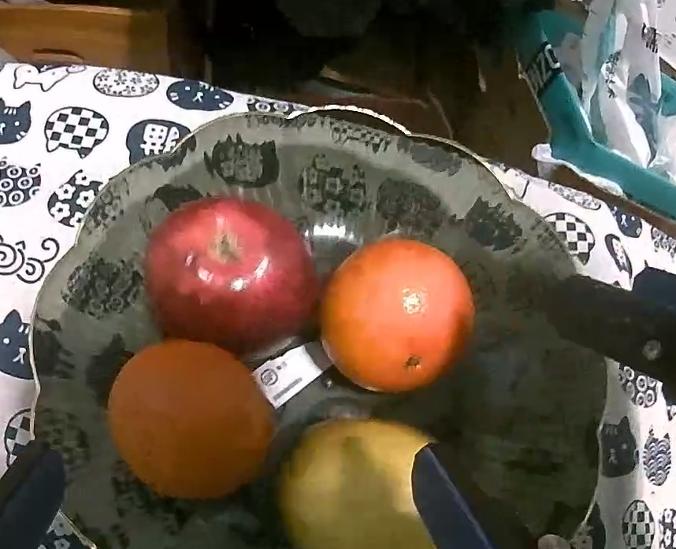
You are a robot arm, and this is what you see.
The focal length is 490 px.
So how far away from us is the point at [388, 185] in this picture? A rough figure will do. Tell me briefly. 11 inches from the camera.
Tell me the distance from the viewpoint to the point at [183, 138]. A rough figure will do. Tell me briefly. Estimated at 10 inches.
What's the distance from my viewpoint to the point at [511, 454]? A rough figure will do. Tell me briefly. Close to 8 inches.
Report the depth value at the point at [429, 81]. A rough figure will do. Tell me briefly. The camera is 28 inches from the point at [429, 81].
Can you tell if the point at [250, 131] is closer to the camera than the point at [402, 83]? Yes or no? Yes
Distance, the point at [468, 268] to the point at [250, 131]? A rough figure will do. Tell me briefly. roughly 6 inches
